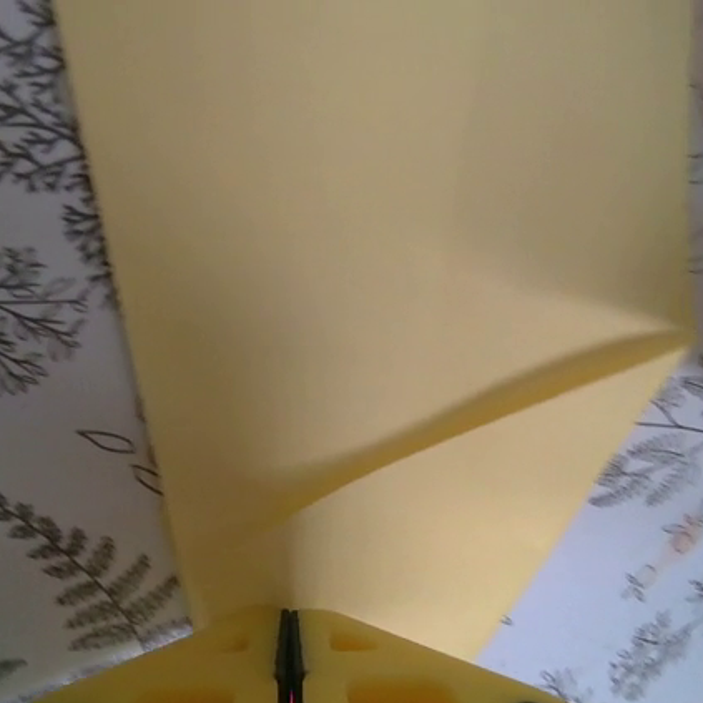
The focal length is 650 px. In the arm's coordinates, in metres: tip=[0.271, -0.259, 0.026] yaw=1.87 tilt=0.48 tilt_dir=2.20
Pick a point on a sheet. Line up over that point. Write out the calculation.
Sheet: pixel (406, 283)
Spot straight below the gripper: (262, 601)
Error right in the image ≈ 0.024 m
Error up in the image ≈ 0.048 m
Image right, in the arm's axes = (cos(yaw), sin(yaw)) = (cos(1.87), sin(1.87)) = (-0.295, 0.956)
Image up, in the arm's axes = (-sin(yaw), cos(yaw)) = (-0.956, -0.295)
Move = error right · image right + error up · image up = 0.024 · (-0.295, 0.956) + 0.048 · (-0.956, -0.295) = (-0.053, 0.009) m
Target = tip + move = (0.271, -0.259) + (-0.053, 0.009) = (0.218, -0.250) m
Distance to move = √((-0.053)² + 0.009²) = 0.054 m
Lined up before the move (within 0.02 m)? 0.054 ≥ 0.02, so no
